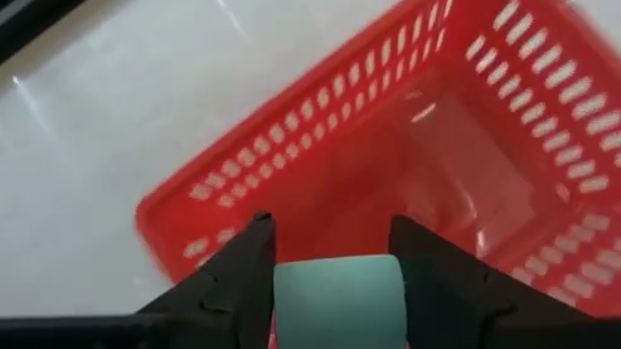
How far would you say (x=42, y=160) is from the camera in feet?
0.67

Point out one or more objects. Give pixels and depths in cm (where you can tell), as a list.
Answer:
- open red basket (596, 145)
- teal block (338, 314): 9.2 cm

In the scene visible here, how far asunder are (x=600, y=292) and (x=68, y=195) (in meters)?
0.23

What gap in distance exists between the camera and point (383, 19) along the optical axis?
0.476ft

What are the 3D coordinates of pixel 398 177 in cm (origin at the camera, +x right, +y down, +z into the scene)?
(4.0, 0.1, 18.7)

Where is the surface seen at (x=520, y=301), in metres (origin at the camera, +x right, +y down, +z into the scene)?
(0.032, 0.019, 0.064)

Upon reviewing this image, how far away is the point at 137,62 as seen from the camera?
205 mm

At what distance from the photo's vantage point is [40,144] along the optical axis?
20.6cm

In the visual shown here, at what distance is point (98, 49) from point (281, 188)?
123 millimetres

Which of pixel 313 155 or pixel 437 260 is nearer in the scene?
pixel 437 260

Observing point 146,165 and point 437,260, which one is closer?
point 437,260

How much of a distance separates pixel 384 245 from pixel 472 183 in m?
0.05

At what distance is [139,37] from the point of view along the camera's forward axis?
20.6 centimetres

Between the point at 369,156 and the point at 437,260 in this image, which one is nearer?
the point at 437,260

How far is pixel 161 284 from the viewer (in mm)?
194

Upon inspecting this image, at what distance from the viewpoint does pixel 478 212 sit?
7.17 inches

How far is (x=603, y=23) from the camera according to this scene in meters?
0.18

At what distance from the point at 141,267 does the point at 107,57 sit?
110 mm
